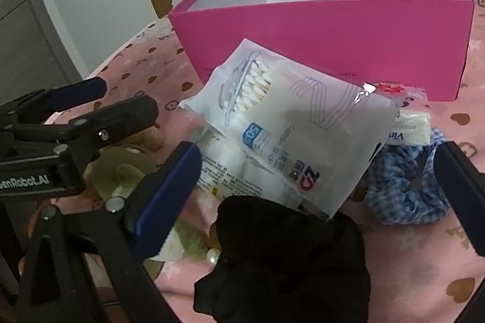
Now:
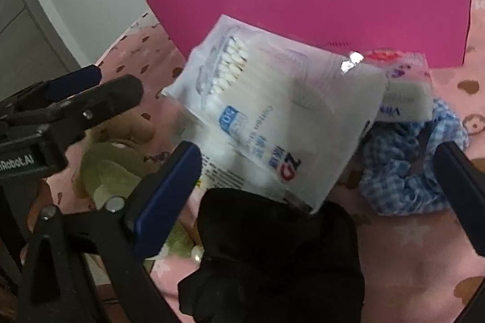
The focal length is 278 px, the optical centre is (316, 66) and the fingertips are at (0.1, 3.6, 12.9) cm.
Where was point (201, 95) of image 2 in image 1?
[224, 111]
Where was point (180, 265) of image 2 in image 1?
[191, 267]
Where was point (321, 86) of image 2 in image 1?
[338, 111]
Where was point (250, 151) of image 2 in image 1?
[272, 164]
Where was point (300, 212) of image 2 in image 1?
[316, 219]
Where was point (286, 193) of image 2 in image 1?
[303, 202]
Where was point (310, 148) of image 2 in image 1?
[327, 163]
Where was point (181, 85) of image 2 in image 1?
[202, 101]
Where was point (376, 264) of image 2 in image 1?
[378, 266]
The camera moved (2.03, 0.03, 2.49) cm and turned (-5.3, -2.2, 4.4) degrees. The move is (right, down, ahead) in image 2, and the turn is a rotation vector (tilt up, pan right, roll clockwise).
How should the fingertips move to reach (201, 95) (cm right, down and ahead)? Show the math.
Same point in image 1: (224, 111)
Lens distortion: too large to triangulate
Depth ≈ 18.1 cm
Right of the camera ≈ -8.0 cm
Down from the camera ≈ 2.0 cm
Offset = (right, down, depth) − fingertips = (-8.0, 2.0, 18.1) − (0.1, 3.6, 12.9) = (-8.1, -1.6, 5.2) cm
Between the fingers? no
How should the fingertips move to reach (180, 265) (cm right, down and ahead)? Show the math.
Same point in image 1: (191, 267)
Lens distortion: too large to triangulate
Depth ≈ 13.8 cm
Right of the camera ≈ -9.4 cm
Down from the camera ≈ 13.9 cm
Offset = (right, down, depth) − fingertips = (-9.4, 13.9, 13.8) − (0.1, 3.6, 12.9) = (-9.5, 10.3, 0.9) cm
Between the fingers? no
